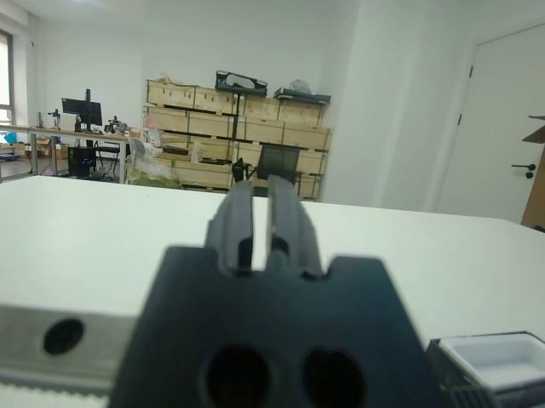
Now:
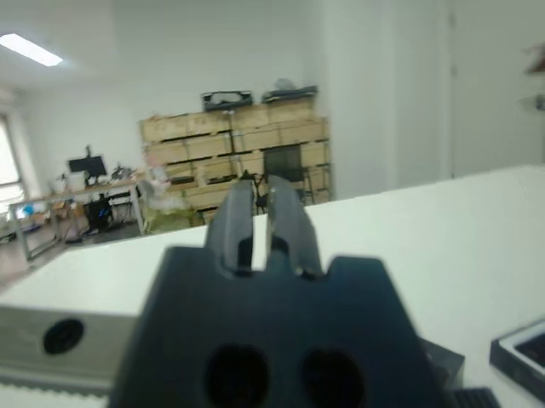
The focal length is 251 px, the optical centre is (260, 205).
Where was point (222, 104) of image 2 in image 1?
[235, 87]
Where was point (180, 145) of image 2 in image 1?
[183, 116]
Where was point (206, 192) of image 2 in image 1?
[196, 169]
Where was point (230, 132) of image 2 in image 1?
[235, 117]
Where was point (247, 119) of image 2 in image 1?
[255, 109]
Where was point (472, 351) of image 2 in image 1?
hidden
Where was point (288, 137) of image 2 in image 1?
[290, 138]
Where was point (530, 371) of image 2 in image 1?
[463, 371]
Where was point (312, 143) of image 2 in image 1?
[312, 151]
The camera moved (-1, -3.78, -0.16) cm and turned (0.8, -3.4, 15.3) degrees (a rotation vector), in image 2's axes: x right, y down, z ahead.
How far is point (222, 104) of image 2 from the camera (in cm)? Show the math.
In image 1: (235, 87)
Lens distortion: small
With the camera's turn undone = (235, 87) rotated by (-0.8, 3.4, -15.3) degrees = (221, 101)
Parallax in y = 101 - 104 = -3 px, too small to triangulate
Depth: about 256.7 cm
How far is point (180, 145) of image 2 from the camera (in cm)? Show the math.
In image 1: (183, 116)
Lens distortion: small
With the camera's turn undone = (183, 116) rotated by (-0.8, 3.4, -15.3) degrees = (179, 142)
Parallax in y = 142 - 145 = -3 px, too small to triangulate
Depth: about 261.7 cm
